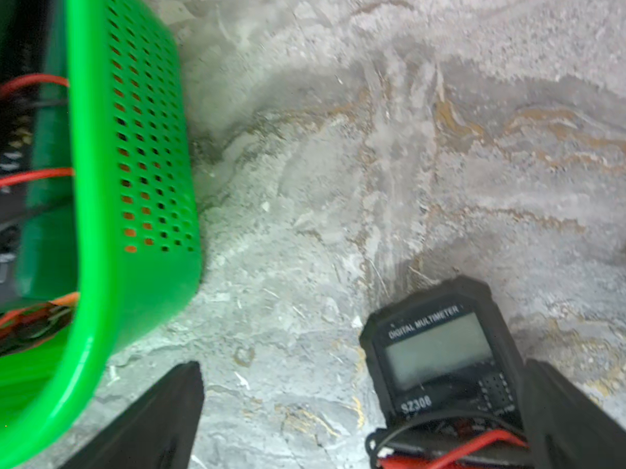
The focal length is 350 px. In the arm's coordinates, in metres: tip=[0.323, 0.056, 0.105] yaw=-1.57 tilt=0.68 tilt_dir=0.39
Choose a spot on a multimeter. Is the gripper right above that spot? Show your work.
Multimeter: at (440, 357)
Spot straight below the gripper: (409, 329)
Gap right in the image ≈ 0.014 m
Gap up in the image ≈ -0.010 m
Image right, in the arm's axes = (cos(yaw), sin(yaw)) = (cos(-1.57), sin(-1.57)) = (0.001, -1.000)
Image up, in the arm's axes = (-sin(yaw), cos(yaw)) = (1.000, 0.001)
Move = gap right × image right + gap up × image up = 0.014 × (0.001, -1.000) + (-0.010) × (1.000, 0.001) = (-0.010, -0.014) m
New position = tip + move = (0.323, 0.056) + (-0.010, -0.014) = (0.313, 0.042) m
Distance to move = √((-0.010)² + (-0.014)²) = 0.017 m
Lined up (within 0.02 m)? 0.017 < 0.02, so yes
